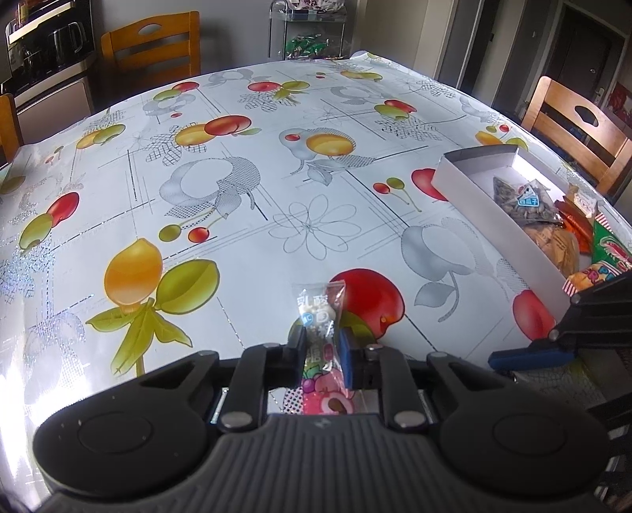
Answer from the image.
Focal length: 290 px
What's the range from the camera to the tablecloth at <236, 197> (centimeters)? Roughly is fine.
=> approximately 25 centimeters
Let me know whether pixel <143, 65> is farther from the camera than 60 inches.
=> no
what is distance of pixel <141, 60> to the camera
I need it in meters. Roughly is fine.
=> approximately 0.83 meters
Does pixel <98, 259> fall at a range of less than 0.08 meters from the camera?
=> no
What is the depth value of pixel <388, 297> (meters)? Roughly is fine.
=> approximately 0.20 meters
